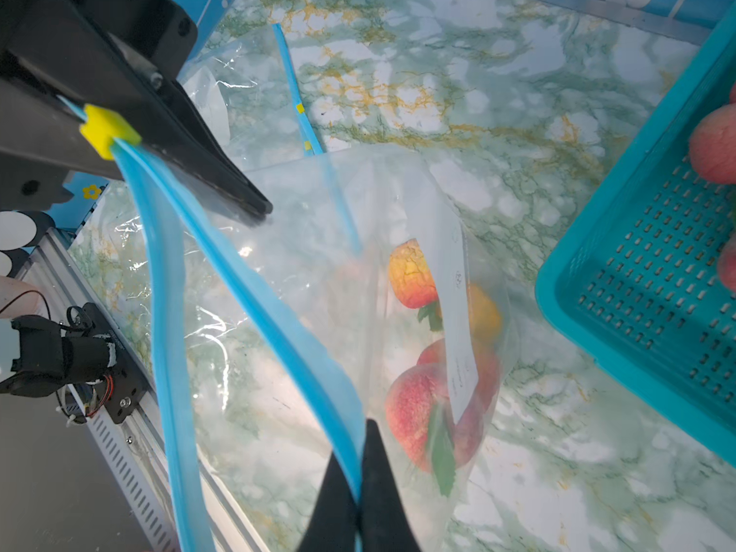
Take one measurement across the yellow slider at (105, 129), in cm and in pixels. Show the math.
Actual span ≈ 1.2 cm
Edges: (90, 143), (121, 116)
Span in the image = √((121 − 90)² + (143 − 116)²) = 41 px
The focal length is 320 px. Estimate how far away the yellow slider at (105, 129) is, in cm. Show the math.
Distance = focal length × actual span / span in the image = 320 × 1.2 / 41 = 9.4 cm
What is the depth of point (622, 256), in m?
0.33
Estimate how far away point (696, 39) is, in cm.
35.1
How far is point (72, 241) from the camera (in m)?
0.62
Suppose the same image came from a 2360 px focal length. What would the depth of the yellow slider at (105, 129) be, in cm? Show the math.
Distance = focal length × actual span / span in the image = 2360 × 1.2 / 41 = 69.1 cm
